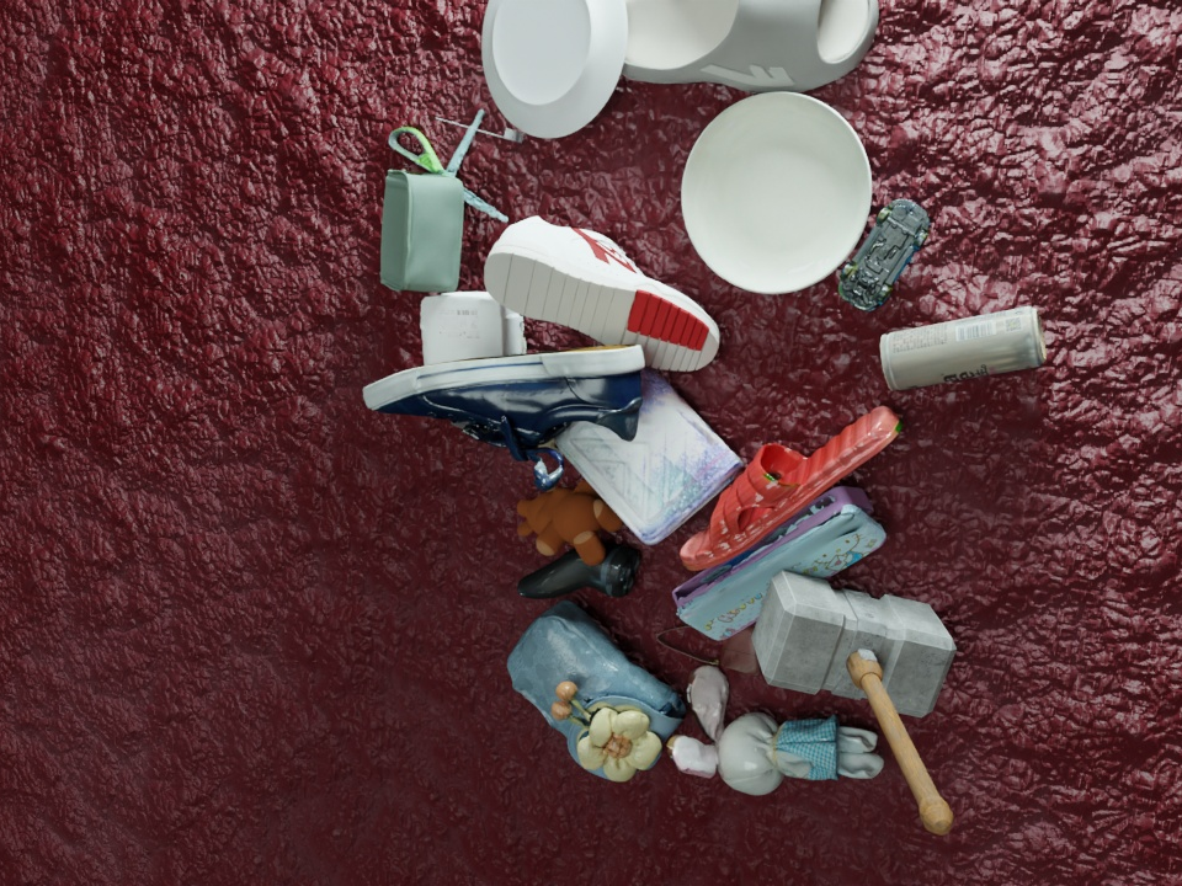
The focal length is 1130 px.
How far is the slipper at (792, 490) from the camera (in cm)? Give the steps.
Edge pixels: (680, 558), (886, 406)
Actual span across the view: about 24.2 cm
Apparent span = sqrt((886 - 680)^2 + (558 - 406)^2) = 256 px
Depth = focal length * actual span / apparent span = 1130 * 24.2 / 256 = 106.8 cm
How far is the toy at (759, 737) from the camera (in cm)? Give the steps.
Edge pixels: (687, 691), (881, 772)
Actual span across the view: about 20.9 cm
Apparent span = sqrt((881 - 687)^2 + (772 - 691)^2) = 210 px
Depth = focal length * actual span / apparent span = 1130 * 20.9 / 210 = 112.5 cm
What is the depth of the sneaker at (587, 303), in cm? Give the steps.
Edge pixels: (491, 249), (720, 342)
Actual span across the view: about 24.3 cm
Apparent span = sqrt((720 - 491)^2 + (342 - 249)^2) = 247 px
Depth = focal length * actual span / apparent span = 1130 * 24.3 / 247 = 111.2 cm
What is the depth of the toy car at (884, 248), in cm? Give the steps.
Edge pixels: (917, 203), (850, 304)
Actual span across the view: about 11.0 cm
Apparent span = sqrt((917 - 850)^2 + (304 - 203)^2) = 121 px
Depth = focal length * actual span / apparent span = 1130 * 11.0 / 121 = 102.7 cm
